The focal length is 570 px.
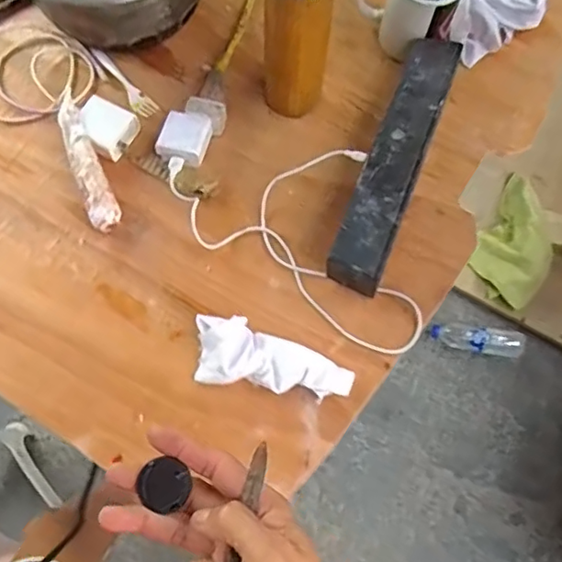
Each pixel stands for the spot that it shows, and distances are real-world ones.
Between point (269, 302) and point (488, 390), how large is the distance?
88.7cm

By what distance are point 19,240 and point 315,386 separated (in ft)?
1.161

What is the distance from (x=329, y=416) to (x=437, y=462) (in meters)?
0.814

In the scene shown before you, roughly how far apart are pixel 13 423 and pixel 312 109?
972 millimetres

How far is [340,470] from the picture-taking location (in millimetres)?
1243

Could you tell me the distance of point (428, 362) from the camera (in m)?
1.324

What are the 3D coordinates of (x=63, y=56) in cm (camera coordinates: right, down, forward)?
(-26.7, -27.6, 70.0)

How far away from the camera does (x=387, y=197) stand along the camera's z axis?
57.8cm

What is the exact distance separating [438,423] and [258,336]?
85.6 cm

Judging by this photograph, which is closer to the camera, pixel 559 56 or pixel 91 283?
pixel 91 283

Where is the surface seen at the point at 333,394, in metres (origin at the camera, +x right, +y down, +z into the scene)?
(0.052, 0.112, 0.561)

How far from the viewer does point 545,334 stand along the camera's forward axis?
136.9 cm

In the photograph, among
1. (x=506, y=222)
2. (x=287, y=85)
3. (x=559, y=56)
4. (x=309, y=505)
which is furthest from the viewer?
(x=506, y=222)

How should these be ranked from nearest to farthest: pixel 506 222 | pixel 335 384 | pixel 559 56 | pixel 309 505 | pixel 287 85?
pixel 335 384
pixel 287 85
pixel 559 56
pixel 309 505
pixel 506 222

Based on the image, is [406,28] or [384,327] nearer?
[384,327]

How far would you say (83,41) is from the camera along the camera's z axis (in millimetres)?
682

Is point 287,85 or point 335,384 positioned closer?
point 335,384

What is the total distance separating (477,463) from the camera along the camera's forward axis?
4.159ft

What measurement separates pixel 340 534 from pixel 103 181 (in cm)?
94.6

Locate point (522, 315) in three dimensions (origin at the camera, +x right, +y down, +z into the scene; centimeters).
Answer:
(56.1, 8.0, 132.5)

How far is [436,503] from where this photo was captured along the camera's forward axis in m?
1.240

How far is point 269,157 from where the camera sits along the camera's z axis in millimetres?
671

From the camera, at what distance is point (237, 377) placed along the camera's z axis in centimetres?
55.3
